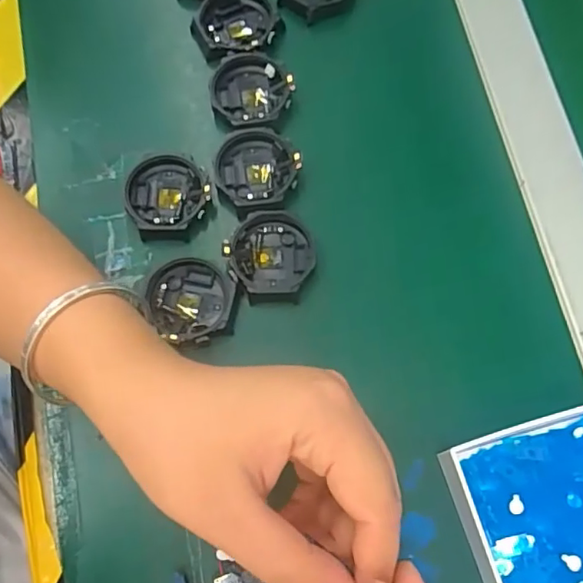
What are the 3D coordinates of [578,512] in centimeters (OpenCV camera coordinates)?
(14.2, 11.3, 25.6)

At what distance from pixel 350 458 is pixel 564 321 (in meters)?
0.193

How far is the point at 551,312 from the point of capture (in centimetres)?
30.8

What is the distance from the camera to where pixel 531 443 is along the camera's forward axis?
271 millimetres

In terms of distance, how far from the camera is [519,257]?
324 millimetres

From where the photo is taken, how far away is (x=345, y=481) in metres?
0.166

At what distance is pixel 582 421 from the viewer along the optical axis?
0.274 metres

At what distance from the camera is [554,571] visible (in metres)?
0.245

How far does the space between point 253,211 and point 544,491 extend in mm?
216

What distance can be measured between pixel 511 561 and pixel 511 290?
0.490 feet

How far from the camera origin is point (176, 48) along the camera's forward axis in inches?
14.79

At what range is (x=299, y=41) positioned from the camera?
14.87 inches

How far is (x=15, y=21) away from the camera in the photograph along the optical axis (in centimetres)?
39.3

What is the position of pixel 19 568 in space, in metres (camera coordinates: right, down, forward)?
(-0.183, 0.189, 0.328)

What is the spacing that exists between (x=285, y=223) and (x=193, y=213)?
5.3cm

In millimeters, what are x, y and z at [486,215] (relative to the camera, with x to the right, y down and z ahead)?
(116, -39, 339)
